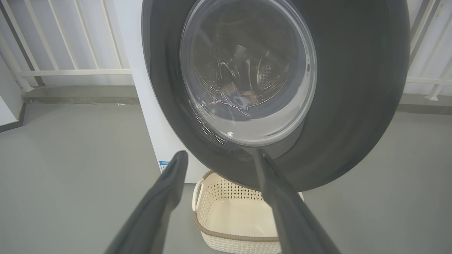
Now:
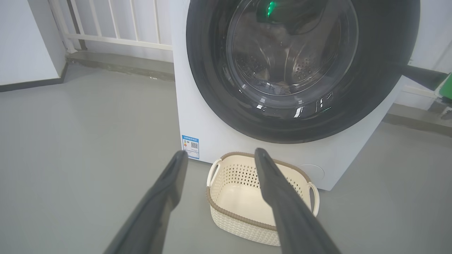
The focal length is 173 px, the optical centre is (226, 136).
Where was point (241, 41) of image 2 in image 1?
[201, 58]
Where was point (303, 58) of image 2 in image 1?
[264, 65]
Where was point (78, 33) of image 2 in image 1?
[32, 70]
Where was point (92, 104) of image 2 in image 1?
[57, 143]
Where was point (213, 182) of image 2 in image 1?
[199, 204]
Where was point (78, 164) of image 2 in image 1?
[48, 213]
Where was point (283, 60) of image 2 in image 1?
[246, 70]
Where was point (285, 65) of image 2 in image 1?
[249, 74]
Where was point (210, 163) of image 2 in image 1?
[193, 184]
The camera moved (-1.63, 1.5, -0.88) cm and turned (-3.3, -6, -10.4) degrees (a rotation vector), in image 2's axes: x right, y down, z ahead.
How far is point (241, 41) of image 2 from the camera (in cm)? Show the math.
Same point in image 1: (201, 58)
Lens distortion: small
Corrected for the turn = (201, 58) rotated by (3.3, 6, 10.4) degrees = (234, 44)
Parallax in x = 234 - 241 = -7 px, too small to triangulate
Depth by eye ~ 45.2 cm
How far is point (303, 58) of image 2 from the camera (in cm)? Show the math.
Same point in image 1: (264, 65)
Lens distortion: small
Corrected for the turn = (264, 65) rotated by (3.3, 6, 10.4) degrees = (299, 61)
Parallax in x = 299 - 303 = -4 px, too small to triangulate
Depth by eye ~ 43.7 cm
